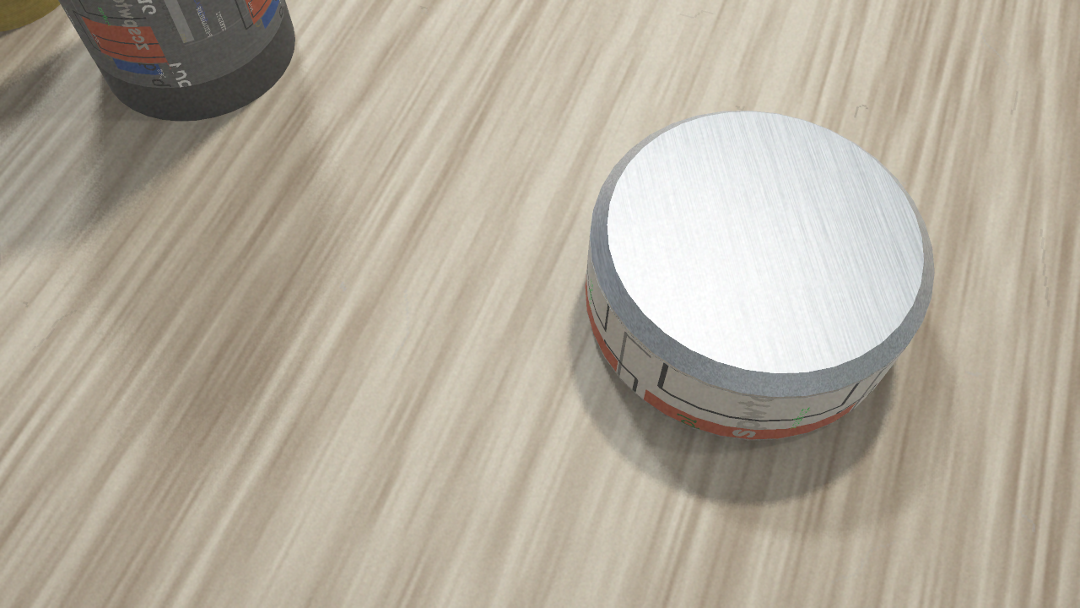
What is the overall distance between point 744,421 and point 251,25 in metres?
0.183

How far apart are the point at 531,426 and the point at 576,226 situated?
0.209ft

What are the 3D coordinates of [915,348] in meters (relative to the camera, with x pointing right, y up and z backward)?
(0.102, -0.012, -0.246)

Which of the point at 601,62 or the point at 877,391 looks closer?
the point at 877,391

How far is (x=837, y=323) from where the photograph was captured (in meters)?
0.210

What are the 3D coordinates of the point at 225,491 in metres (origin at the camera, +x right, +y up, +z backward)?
(-0.078, -0.047, -0.226)

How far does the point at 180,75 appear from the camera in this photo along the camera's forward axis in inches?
10.59

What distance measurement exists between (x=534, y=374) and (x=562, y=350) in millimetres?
10

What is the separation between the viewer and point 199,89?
10.83 inches

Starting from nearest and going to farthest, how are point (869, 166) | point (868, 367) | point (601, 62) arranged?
point (868, 367)
point (869, 166)
point (601, 62)

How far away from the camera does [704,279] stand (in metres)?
0.216

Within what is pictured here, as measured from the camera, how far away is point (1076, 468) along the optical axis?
0.230m

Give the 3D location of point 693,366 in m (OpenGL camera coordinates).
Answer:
(0.035, -0.014, -0.207)

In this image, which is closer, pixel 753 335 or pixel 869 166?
pixel 753 335

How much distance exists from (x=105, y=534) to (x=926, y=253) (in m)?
0.211

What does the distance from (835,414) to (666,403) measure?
42mm

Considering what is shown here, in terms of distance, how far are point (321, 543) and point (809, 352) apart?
0.407 feet

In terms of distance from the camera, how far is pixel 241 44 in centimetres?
27.1

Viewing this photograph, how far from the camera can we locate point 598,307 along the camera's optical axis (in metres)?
0.228

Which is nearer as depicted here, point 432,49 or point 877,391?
point 877,391

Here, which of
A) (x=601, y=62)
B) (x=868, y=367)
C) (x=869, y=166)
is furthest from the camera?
(x=601, y=62)

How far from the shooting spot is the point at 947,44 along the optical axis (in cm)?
30.3

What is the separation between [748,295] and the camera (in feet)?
0.702
